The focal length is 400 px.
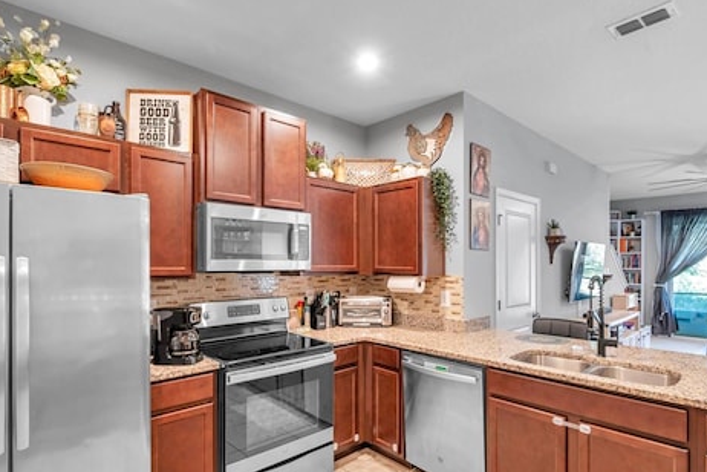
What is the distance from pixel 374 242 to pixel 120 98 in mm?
2052

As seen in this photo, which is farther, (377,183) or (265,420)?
(377,183)

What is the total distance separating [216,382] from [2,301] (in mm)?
1050

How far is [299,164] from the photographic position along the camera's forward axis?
9.68 feet

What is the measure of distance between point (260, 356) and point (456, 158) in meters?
2.14

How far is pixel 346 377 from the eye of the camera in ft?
9.24

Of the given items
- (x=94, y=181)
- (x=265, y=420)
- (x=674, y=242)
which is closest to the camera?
(x=94, y=181)

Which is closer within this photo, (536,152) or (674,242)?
(536,152)

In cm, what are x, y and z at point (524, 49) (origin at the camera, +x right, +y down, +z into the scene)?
(110, -119, 261)

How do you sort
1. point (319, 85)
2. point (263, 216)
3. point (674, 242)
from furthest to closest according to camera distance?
point (674, 242) → point (319, 85) → point (263, 216)

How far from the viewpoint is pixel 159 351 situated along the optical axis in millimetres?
2203

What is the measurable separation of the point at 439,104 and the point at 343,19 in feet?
4.35

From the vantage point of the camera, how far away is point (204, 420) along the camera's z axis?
210 centimetres

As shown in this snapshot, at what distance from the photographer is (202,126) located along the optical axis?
8.27 ft

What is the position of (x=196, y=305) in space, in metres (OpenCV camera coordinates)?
(-0.99, 0.45, 2.51)

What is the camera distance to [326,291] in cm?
344

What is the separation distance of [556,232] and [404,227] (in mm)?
2074

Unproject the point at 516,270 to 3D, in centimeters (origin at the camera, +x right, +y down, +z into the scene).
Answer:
(156, 34, 375)

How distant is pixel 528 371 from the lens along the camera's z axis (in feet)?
6.85

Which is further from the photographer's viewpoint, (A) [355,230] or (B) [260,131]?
(A) [355,230]

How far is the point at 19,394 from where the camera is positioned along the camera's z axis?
144 cm

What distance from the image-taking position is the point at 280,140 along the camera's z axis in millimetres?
2865

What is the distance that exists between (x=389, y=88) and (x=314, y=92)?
0.61 m
